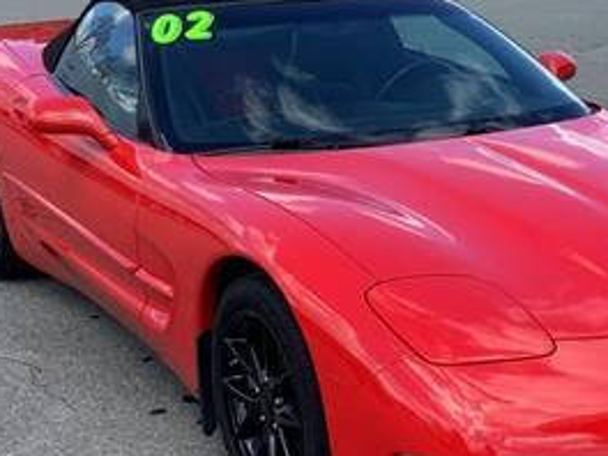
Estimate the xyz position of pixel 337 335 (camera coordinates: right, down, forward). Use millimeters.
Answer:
(78, 248, 3045)

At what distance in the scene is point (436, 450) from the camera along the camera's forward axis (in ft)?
9.26

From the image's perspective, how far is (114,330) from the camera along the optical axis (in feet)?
16.9

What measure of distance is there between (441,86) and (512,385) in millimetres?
1801

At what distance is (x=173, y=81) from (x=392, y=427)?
1778mm

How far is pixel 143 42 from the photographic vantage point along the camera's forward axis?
14.6ft

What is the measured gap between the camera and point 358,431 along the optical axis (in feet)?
9.85

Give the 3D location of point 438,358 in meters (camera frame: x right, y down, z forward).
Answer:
(0.30, 0.29, 2.89)

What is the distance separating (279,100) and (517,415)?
177 cm

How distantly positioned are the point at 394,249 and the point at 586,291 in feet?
1.59

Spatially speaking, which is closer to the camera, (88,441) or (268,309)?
(268,309)

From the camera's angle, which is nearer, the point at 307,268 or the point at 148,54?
the point at 307,268

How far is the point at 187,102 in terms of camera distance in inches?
167

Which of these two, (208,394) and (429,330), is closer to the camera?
(429,330)

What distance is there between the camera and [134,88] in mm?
4410

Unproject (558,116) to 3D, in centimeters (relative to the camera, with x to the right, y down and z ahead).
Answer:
(86, -38, 438)

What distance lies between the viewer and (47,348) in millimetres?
5012

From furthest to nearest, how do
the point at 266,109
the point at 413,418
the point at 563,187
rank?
the point at 266,109, the point at 563,187, the point at 413,418

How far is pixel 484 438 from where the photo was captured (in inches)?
109

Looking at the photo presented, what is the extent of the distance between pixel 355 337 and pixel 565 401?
1.68 ft

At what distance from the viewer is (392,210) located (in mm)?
3443

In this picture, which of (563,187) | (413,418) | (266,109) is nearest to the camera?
(413,418)

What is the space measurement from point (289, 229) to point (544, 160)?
35.2 inches
